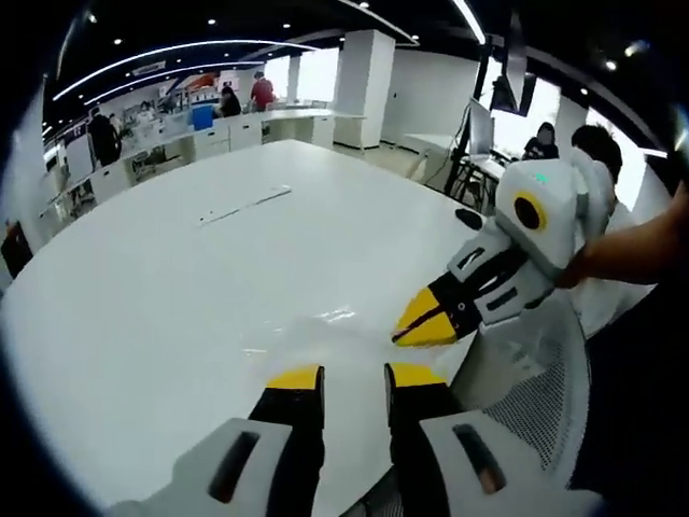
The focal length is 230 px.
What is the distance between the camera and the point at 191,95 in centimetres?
290.3

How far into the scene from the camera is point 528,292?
0.442 ft

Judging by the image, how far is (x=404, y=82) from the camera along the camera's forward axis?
3.20 metres

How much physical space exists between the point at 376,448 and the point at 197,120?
2.36 metres

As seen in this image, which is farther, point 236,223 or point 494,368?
point 236,223

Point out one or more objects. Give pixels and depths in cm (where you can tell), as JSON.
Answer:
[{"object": "clear plastic zip bag", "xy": [323, 332]}, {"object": "long thin strip", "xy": [250, 205], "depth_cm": 54.8}, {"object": "white table", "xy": [194, 280], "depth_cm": 34.0}]

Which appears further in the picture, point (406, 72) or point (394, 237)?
point (406, 72)

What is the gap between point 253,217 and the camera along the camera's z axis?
1.665 feet

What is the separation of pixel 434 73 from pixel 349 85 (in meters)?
1.53

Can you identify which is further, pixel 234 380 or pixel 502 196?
pixel 234 380

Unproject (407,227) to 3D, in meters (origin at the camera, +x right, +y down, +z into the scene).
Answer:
(0.139, -0.081, 0.556)

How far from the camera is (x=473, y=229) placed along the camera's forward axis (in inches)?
23.92

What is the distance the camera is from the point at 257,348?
0.905ft

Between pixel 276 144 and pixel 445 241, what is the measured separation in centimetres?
98.9

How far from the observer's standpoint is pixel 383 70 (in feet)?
8.94

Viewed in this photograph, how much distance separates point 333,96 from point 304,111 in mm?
1588

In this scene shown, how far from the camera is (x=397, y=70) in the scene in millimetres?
3119

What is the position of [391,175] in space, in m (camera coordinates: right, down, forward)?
(0.156, -0.334, 0.848)
